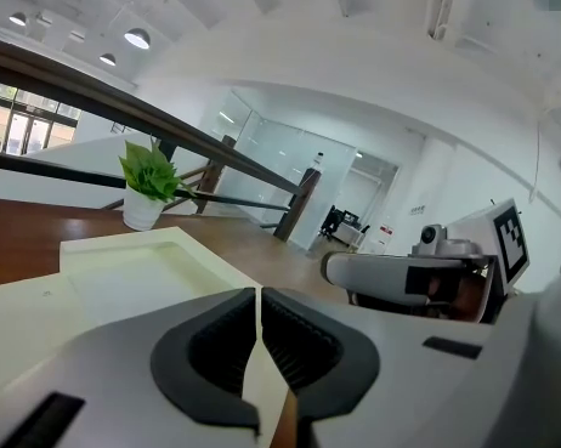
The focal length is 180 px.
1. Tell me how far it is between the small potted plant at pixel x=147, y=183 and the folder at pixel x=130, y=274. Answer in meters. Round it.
0.2 m
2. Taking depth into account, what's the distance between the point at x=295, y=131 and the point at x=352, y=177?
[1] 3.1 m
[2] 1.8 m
2
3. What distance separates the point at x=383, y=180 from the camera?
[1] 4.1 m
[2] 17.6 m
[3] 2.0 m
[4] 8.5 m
1
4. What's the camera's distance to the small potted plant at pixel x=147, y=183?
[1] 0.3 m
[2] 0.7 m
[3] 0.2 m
1
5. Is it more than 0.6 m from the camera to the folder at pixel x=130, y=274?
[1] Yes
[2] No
2
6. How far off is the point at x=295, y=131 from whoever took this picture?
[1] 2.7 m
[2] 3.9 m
2
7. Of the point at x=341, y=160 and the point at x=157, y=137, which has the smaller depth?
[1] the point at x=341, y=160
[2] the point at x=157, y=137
2
